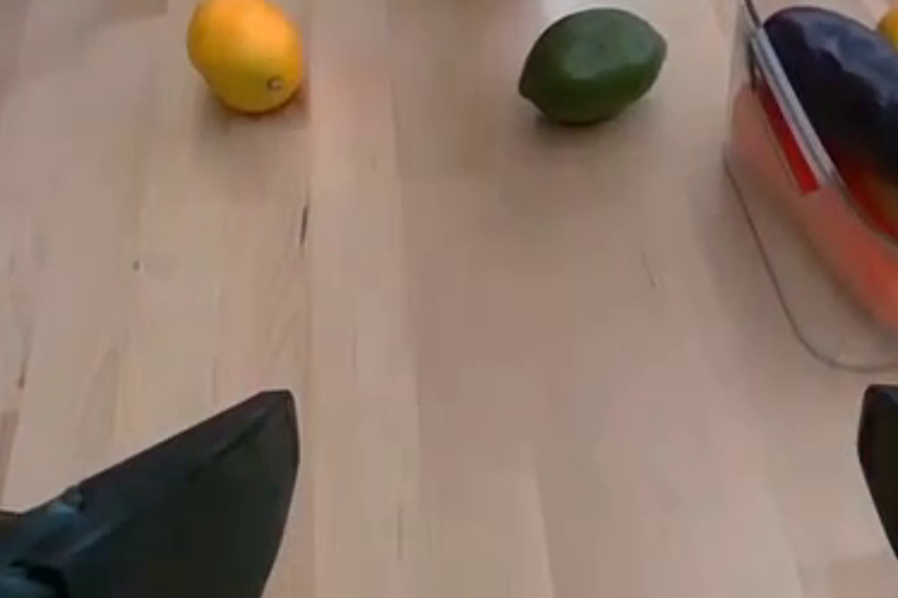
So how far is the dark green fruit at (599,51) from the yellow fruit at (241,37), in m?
0.186 m
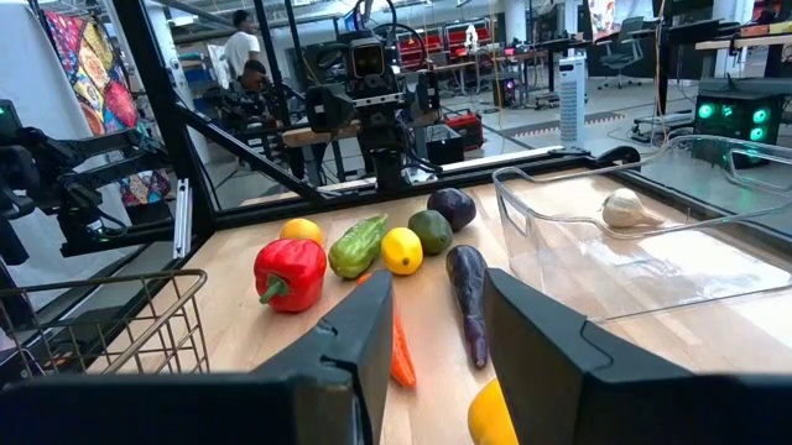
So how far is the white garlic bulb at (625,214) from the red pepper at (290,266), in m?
0.394 m
